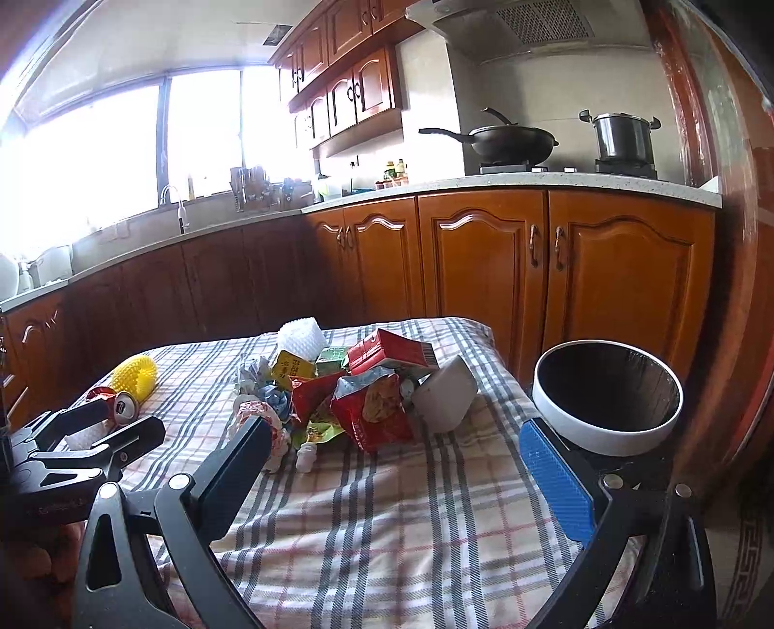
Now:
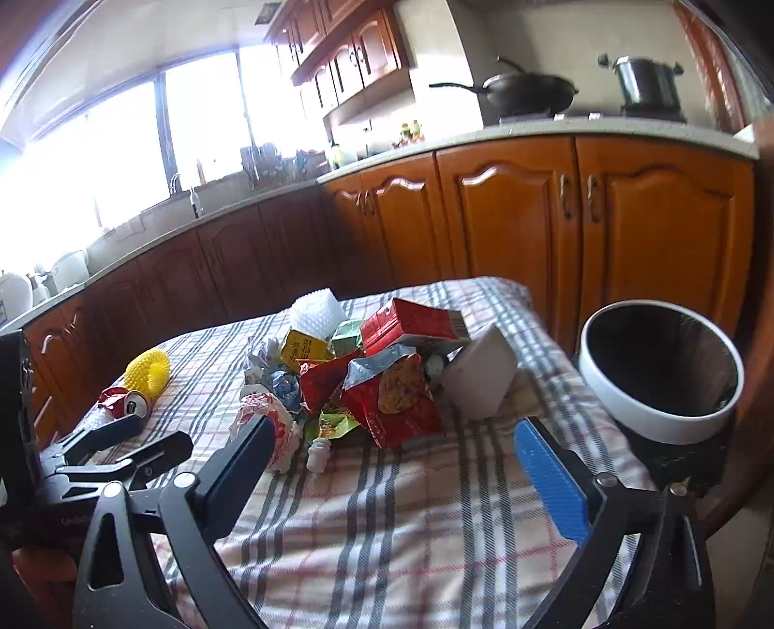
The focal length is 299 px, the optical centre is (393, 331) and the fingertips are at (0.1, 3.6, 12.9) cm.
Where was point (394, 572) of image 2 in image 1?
[374, 550]
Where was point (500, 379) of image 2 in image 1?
[462, 401]
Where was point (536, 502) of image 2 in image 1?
[491, 496]
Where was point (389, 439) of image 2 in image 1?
[369, 442]
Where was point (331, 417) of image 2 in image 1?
[318, 425]
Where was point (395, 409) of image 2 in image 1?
[375, 419]
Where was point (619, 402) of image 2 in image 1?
[564, 422]
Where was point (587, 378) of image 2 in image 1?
[537, 403]
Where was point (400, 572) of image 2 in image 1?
[379, 550]
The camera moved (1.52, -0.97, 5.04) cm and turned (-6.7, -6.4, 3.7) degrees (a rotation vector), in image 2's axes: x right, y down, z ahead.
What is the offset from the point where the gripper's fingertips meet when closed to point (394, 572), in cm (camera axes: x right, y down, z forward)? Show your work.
Same point in image 1: (374, 550)
Lens distortion: too large to triangulate
Depth ≈ 13.4 cm
Right of the camera ≈ 0.1 cm
Down from the camera ≈ 14.3 cm
Offset = (right, down, depth) − fingertips = (0.1, 14.3, 13.4) − (0.1, 3.6, 12.9) = (0.0, 10.7, 0.5) cm
Between the fingers? no
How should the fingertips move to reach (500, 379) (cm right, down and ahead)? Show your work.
Same point in image 1: (462, 401)
Lens distortion: small
With the camera's turn undone = (462, 401) rotated by (6.7, 6.4, -3.7) degrees = (500, 361)
Disparity in y = 361 − 379 = -18 px
Pixels from centre = 361 − 331 = 30 px
Depth = (focal length × move down − pixels from centre × move ahead) / disparity = (299 × (-0.97) − 30 × 5.04) / (-18) = (-290.03 − 151.2) / (-18) = -441.23 / (-18) = 24.5 cm
Right of the camera ≈ 9.3 cm
Down from the camera ≈ 4.1 cm
Offset = (right, down, depth) − fingertips = (9.3, 4.1, 24.5) − (0.1, 3.6, 12.9) = (9.2, 0.5, 11.6) cm
Between the fingers? no
